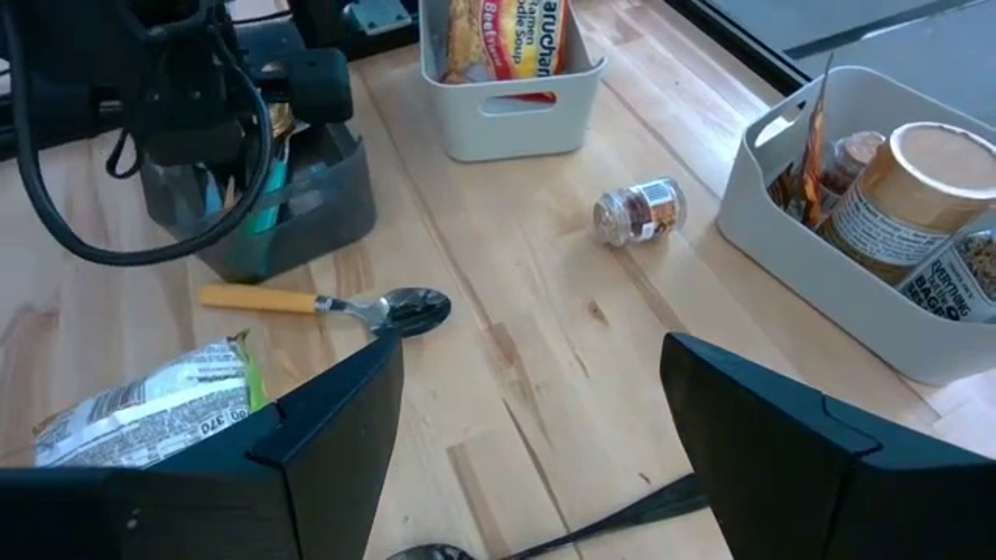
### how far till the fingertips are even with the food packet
5.1 inches.

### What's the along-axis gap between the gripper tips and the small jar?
9.8 inches.

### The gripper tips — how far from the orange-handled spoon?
10.6 inches.

